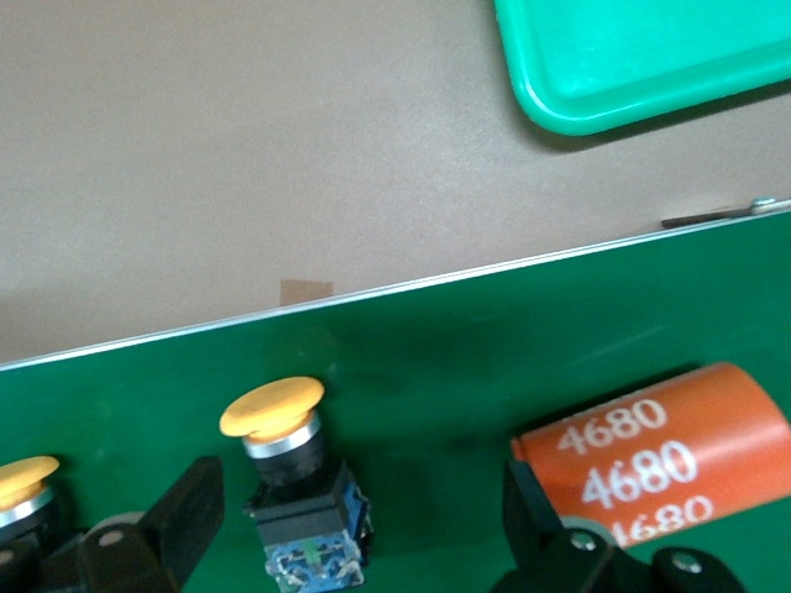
**Question for the scene: gripper goes 200 mm ahead in its facing direction — is the green tray near x=595, y=64 still beyond it? Return a boolean.**
false

**For the hand to aim right at the green tray near x=595, y=64, up or down according to its camera?**
Move up in the image.

**Looking at the image, how far left or right of the fingertips is the green tray near x=595, y=64?**
Approximately 108 mm to the right.

